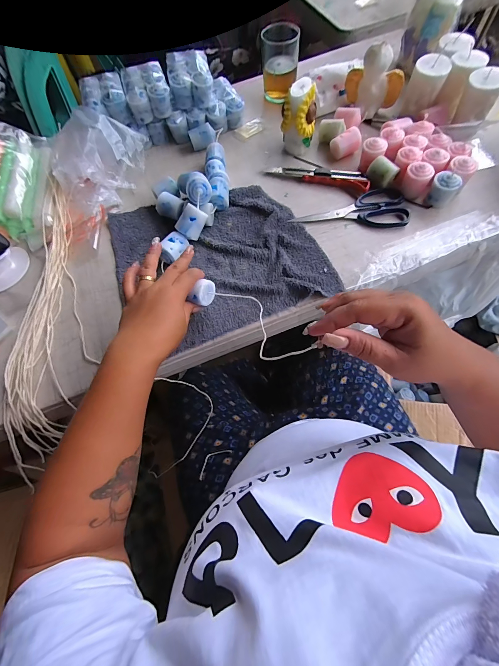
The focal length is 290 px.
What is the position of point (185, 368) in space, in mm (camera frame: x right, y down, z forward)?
(-95, 52, 424)

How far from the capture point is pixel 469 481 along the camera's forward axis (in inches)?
7.87

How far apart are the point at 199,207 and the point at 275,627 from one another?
466mm

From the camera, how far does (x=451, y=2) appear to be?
1.632ft

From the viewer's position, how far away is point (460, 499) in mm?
190

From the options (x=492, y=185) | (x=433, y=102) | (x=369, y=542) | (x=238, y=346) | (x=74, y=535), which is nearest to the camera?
(x=369, y=542)

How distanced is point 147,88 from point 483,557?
72.0 cm

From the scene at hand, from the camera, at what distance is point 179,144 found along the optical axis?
58.5cm

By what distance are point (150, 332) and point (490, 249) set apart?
1.710 feet

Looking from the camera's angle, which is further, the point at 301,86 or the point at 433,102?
the point at 433,102

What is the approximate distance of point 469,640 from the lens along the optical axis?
111 millimetres

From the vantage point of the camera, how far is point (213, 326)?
400mm

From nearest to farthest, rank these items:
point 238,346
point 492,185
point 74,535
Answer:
1. point 74,535
2. point 238,346
3. point 492,185

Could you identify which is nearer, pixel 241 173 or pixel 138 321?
pixel 138 321

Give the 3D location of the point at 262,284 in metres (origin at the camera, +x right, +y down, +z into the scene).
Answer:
(0.019, -0.071, 0.417)

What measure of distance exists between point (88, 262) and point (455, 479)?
21.24 inches

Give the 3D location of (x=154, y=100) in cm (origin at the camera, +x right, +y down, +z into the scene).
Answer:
(-17.0, -41.4, 50.8)

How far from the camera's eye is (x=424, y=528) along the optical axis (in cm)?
17.7

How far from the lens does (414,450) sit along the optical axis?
0.228 meters

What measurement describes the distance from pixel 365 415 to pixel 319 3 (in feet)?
3.483

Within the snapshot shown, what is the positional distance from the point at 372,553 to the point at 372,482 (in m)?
0.060

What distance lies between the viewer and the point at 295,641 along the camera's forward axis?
0.408 ft

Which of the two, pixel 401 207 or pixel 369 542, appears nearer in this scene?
pixel 369 542
